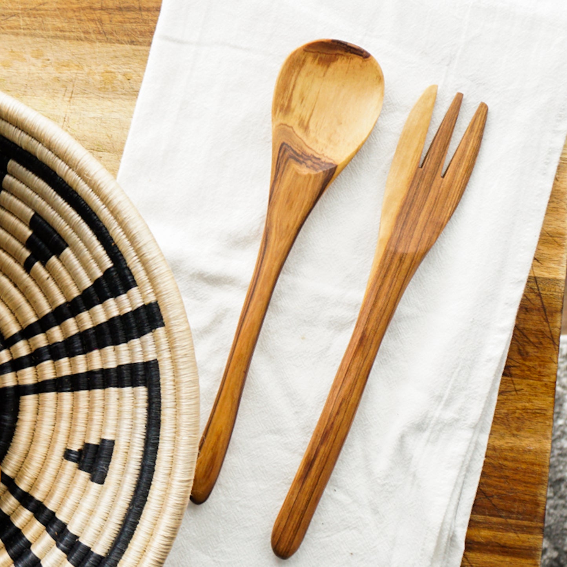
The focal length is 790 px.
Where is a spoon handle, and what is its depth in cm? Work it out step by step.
Position in the image: (256, 306)
Endpoints: (194, 502), (301, 164)
Apparent size = √((301 - 194)² + (502 - 164)²) = 355 px
Real size ≈ 20.0 cm
Distance from the camera = focal length · real size / apparent size = 790 · 20.0 / 355 = 44.5 cm
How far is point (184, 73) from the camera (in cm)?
46.9
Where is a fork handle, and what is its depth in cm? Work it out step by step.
Position in the image: (340, 405)
Endpoints: (280, 556), (398, 257)
Apparent size = √((398 - 280)² + (556 - 257)²) = 321 px
Real size ≈ 17.8 cm
Distance from the camera = focal length · real size / apparent size = 790 · 17.8 / 321 = 43.8 cm
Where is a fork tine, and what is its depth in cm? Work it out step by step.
Position in the image: (466, 152)
Endpoints: (452, 192), (485, 104)
Apparent size = √((485 - 452)² + (192 - 104)²) = 94 px
Real size ≈ 5.4 cm
Distance from the camera = focal length · real size / apparent size = 790 · 5.4 / 94 = 45.4 cm
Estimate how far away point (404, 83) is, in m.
0.470
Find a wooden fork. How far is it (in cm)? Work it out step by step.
Position in the image: (383, 289)
Endpoints: (281, 554), (458, 95)
Apparent size = √((458 - 281)² + (554 - 95)²) = 492 px
Real size ≈ 27.7 cm
Distance from the camera = focal length · real size / apparent size = 790 · 27.7 / 492 = 44.5 cm
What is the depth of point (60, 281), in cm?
40.3
